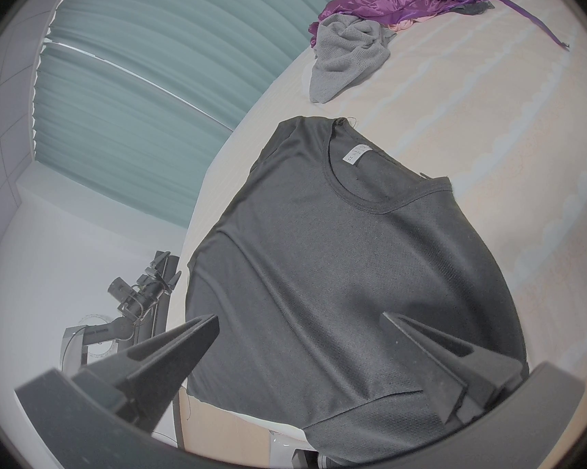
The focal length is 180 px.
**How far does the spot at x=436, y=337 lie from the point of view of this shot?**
I'd say 5.6 centimeters.

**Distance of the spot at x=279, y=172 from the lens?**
Estimated at 30.9 centimeters.

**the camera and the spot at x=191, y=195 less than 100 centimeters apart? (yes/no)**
No.

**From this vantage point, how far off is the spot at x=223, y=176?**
It's about 71.7 centimeters away.

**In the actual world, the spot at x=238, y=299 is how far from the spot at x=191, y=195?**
Somewhere around 217.1 centimeters.

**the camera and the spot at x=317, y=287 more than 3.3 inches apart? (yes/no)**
Yes.

